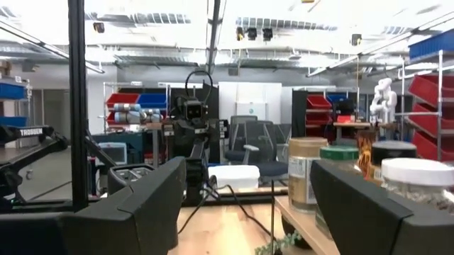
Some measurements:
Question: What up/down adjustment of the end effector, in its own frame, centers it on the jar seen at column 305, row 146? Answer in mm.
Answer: down by 89

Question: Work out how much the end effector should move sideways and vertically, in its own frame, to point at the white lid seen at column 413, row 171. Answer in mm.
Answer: right by 125 and down by 31

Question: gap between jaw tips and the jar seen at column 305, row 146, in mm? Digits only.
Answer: 257

